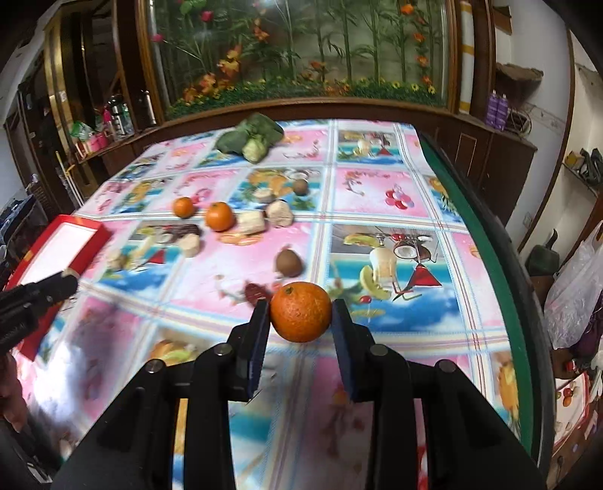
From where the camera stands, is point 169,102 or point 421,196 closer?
point 421,196

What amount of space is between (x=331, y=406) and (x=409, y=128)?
52.8cm

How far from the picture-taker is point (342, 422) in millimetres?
117

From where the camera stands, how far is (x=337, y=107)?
102.3 cm

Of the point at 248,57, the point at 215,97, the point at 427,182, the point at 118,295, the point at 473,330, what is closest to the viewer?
the point at 473,330

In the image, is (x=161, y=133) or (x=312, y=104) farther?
(x=161, y=133)

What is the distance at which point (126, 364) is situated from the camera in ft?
0.480

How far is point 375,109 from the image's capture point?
992 mm

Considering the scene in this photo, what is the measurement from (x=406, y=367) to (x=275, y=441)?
0.361 feet

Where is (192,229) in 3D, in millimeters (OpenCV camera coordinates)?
(-125, -22, 250)

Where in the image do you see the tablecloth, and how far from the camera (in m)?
[377,189], 0.308 m

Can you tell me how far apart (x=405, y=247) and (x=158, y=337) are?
0.256m

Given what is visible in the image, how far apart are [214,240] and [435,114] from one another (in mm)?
1274

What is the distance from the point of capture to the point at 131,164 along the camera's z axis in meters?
0.526

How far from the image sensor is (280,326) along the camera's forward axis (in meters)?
0.114

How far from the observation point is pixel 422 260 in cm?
20.9

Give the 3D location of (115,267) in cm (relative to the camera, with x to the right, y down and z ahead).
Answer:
(-24.4, 2.6, 23.7)

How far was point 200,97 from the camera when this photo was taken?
110.0 cm
